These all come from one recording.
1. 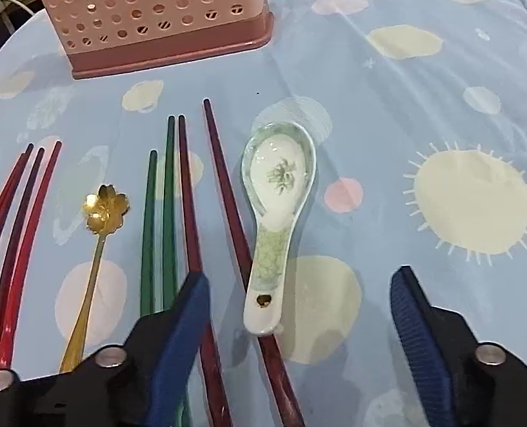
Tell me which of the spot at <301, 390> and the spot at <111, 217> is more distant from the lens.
The spot at <111, 217>
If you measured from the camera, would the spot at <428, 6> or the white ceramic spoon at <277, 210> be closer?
The white ceramic spoon at <277, 210>
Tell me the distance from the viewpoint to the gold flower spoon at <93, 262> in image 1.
Approximately 19.9 cm
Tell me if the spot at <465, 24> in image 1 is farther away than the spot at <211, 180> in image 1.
Yes
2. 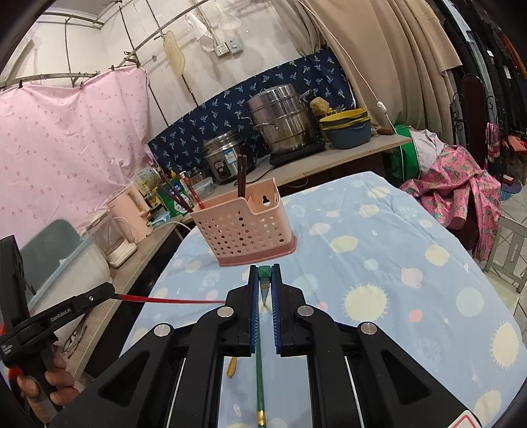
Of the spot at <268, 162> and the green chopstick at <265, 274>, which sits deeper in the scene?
The spot at <268, 162>
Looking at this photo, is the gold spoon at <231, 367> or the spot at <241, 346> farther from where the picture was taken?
The gold spoon at <231, 367>
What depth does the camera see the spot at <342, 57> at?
Approximately 81.9 cm
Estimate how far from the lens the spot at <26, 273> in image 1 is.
Approximately 20.4 cm
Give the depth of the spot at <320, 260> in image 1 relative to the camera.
Approximately 17.2 cm
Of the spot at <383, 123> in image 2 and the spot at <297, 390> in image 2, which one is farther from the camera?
The spot at <383, 123> in image 2
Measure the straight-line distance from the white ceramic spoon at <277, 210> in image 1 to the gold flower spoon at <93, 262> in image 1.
Approximately 10.2 cm
